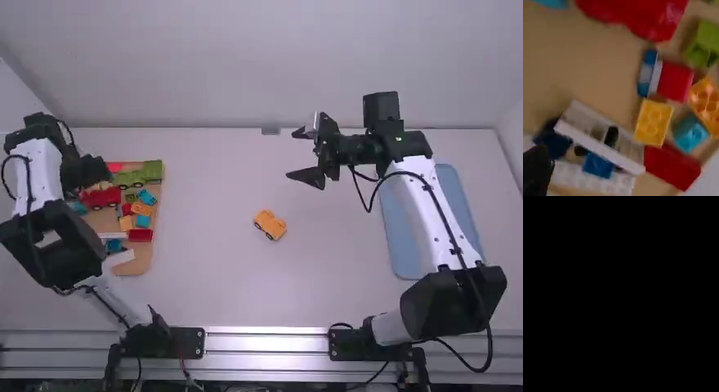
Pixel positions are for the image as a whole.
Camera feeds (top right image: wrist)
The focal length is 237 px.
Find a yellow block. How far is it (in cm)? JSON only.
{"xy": [653, 121], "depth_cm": 24.4}
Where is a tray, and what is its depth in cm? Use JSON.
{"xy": [592, 56], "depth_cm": 24.7}
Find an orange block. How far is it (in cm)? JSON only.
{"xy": [712, 106], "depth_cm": 24.3}
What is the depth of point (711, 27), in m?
0.229
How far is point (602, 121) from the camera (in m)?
0.262
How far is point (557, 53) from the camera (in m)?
0.245
